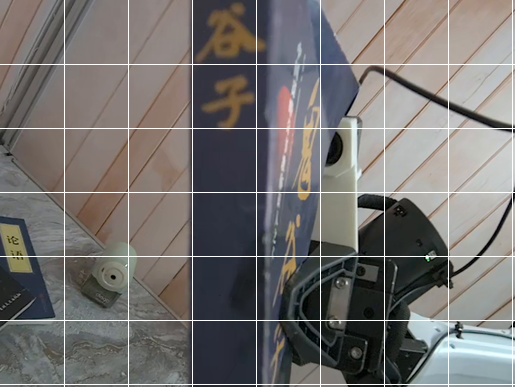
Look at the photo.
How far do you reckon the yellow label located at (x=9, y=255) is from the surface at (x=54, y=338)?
13.1cm

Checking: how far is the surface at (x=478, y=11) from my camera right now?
65.3cm

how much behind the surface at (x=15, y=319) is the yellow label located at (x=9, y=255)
7.1cm

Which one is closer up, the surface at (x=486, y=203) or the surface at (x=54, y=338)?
the surface at (x=54, y=338)

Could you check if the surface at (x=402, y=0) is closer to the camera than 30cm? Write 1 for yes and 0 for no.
0

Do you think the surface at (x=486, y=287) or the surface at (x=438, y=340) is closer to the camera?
the surface at (x=438, y=340)

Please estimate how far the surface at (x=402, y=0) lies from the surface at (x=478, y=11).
11.4cm

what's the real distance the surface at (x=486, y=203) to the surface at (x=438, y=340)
41.7cm

